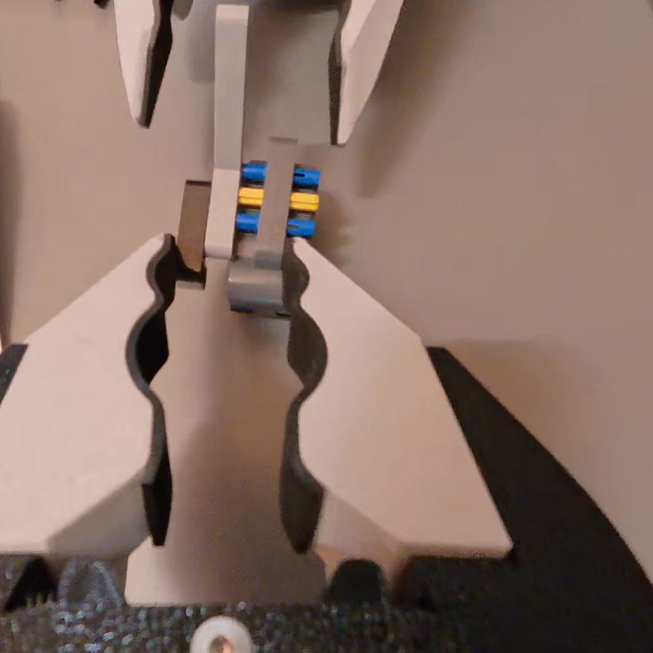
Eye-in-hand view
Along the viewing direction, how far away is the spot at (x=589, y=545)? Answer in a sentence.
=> The depth of the spot at (x=589, y=545) is 7.3 cm.
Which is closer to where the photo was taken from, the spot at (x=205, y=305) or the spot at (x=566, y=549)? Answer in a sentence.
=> Between the spot at (x=205, y=305) and the spot at (x=566, y=549), the one closer to the camera is the spot at (x=566, y=549).
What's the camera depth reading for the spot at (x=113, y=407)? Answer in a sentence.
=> The z-distance from the camera to the spot at (x=113, y=407) is 7.7 cm.
